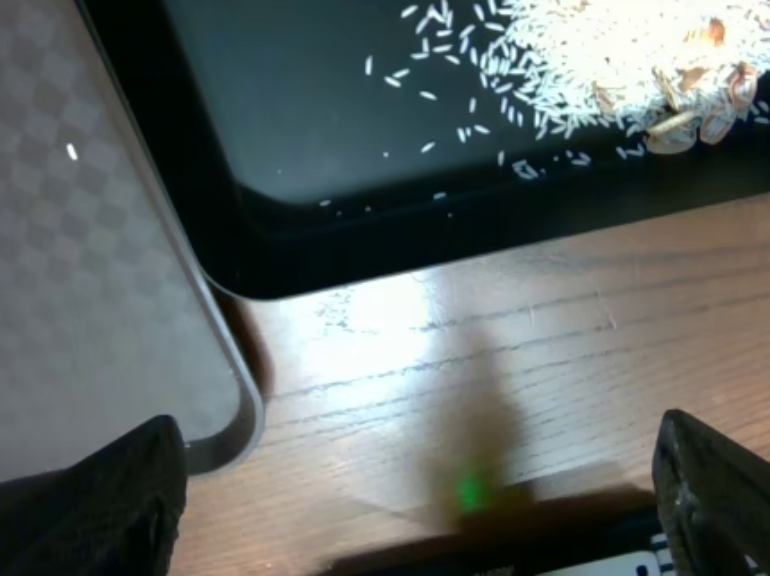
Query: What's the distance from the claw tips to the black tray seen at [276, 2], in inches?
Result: Estimated at 7.3 in.
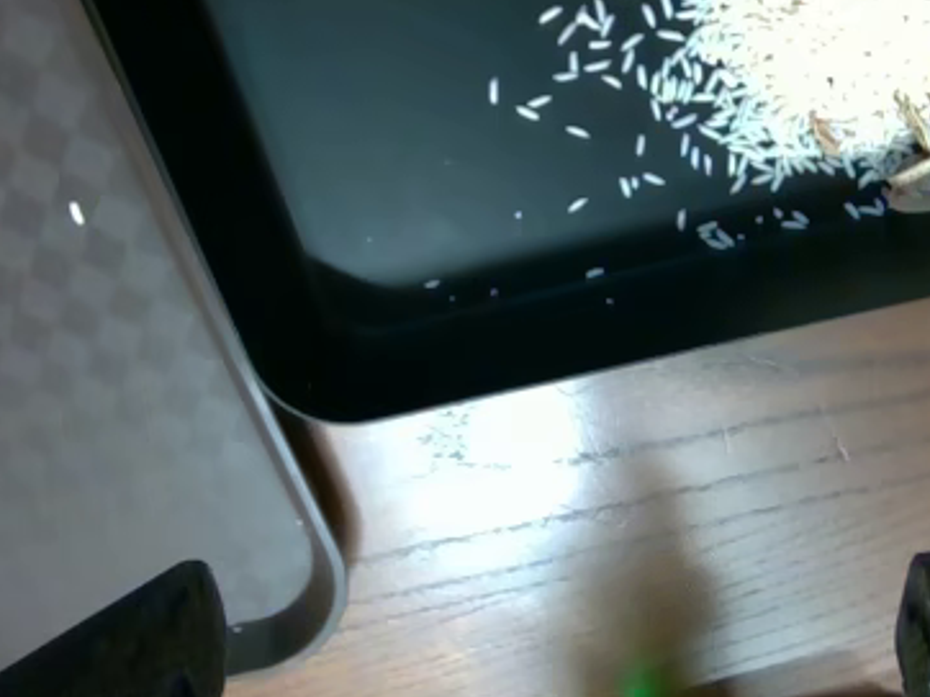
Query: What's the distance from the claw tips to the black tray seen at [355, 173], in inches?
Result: Estimated at 6.9 in.
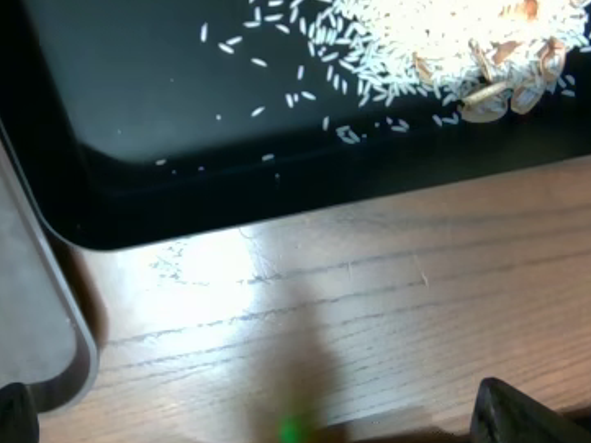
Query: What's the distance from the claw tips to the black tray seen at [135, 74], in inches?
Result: Estimated at 6.9 in.
